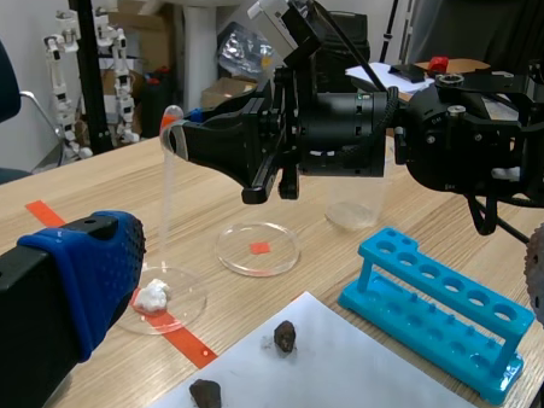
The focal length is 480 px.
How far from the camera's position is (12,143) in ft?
6.170

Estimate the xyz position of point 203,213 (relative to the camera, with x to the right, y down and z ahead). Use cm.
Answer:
(-8.6, 1.2, 59.6)

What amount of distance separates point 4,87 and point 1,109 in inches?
2.05

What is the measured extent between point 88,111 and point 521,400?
6.238 feet

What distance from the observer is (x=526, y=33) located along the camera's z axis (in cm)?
120.4

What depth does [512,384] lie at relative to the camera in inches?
15.44

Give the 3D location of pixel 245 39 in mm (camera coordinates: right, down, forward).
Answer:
(-126, -785, 2315)

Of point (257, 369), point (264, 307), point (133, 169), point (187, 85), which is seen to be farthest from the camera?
point (187, 85)

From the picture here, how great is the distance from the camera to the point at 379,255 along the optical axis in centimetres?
42.1

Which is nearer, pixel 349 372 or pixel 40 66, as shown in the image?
pixel 349 372

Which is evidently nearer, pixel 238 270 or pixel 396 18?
pixel 238 270

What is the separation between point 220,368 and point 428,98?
26.7 cm

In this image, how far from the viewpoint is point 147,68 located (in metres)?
2.329

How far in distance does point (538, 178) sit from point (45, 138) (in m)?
2.065

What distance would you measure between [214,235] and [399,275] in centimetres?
23.4

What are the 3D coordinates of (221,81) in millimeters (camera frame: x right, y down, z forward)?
(-246, -596, 2360)

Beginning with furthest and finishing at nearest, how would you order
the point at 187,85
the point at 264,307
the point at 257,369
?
the point at 187,85 > the point at 264,307 > the point at 257,369

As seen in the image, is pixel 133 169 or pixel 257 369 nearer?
pixel 257 369

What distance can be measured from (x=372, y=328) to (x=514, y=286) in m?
0.189

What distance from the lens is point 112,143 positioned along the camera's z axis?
209.1cm

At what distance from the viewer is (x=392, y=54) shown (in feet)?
7.885

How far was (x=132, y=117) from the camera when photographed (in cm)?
217.1

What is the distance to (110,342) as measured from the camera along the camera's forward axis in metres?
0.408
